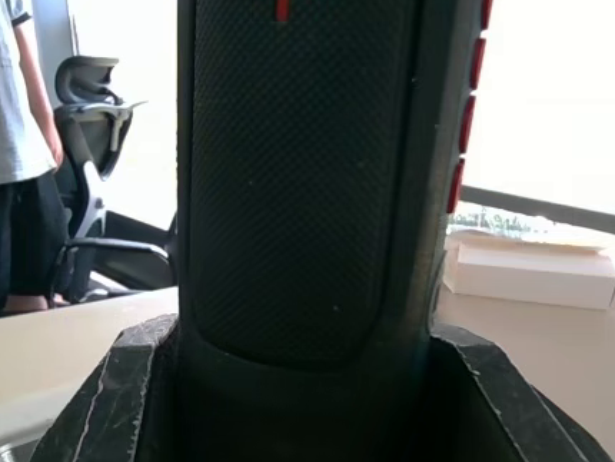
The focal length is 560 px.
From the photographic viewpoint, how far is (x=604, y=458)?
61mm

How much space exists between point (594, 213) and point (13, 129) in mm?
1112

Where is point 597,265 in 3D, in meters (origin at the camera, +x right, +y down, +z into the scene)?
(0.325, 0.040, 0.666)

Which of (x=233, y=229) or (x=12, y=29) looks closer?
(x=233, y=229)

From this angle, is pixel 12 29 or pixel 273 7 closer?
pixel 273 7

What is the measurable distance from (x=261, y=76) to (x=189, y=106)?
10mm

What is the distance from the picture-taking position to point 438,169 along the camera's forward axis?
6.3 centimetres

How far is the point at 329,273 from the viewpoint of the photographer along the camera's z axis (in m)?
0.062

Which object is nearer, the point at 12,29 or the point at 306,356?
the point at 306,356

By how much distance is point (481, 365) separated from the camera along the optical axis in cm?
7.2

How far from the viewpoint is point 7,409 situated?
0.192m

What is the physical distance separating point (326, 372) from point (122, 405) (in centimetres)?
2.4

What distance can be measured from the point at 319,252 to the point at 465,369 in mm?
26

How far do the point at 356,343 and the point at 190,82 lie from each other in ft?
0.115

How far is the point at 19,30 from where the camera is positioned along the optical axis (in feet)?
3.979

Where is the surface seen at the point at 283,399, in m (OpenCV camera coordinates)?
(-0.003, 0.020, 0.066)

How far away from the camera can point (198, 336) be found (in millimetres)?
69

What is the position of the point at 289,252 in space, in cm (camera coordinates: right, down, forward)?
(-0.2, 0.2, 6.1)

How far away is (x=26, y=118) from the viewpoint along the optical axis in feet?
3.979

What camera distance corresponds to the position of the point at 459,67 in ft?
0.202

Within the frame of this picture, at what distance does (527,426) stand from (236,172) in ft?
0.138
